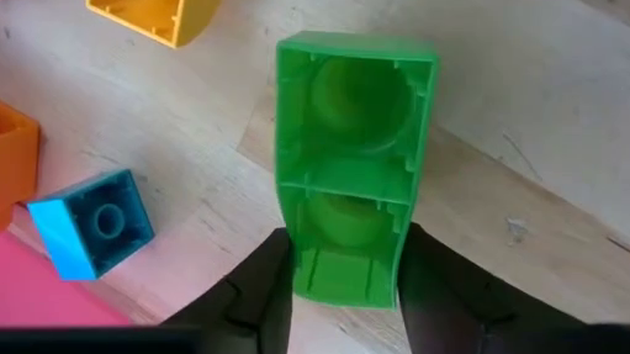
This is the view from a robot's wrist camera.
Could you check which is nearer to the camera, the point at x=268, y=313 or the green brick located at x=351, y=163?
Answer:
point at x=268, y=313
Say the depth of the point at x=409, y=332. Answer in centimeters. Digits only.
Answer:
9.3
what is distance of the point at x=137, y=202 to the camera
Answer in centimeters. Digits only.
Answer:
16.1
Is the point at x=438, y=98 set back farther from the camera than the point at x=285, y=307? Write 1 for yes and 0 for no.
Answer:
1
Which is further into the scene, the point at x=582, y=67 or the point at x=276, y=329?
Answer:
point at x=582, y=67
